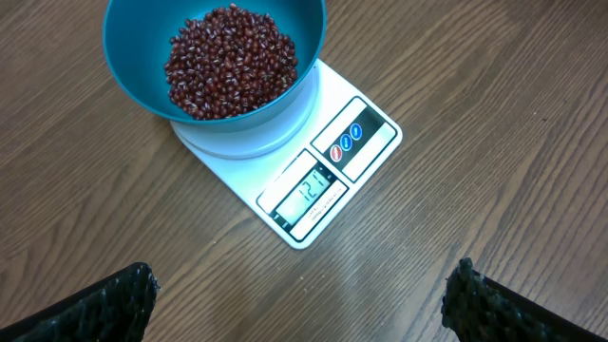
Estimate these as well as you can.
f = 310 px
> Is the breadth of the display @ column 305, row 195 smaller than 3.7 centimetres? Write 1 for yes and 0 for no.
1
> Give me a length estimate for the display @ column 305, row 195.
5.1 centimetres.
> At what distance from the camera does the blue bowl @ column 142, row 23 appear?
26.0 centimetres.
> What's the depth to the display @ column 305, row 195?
27.8 centimetres.
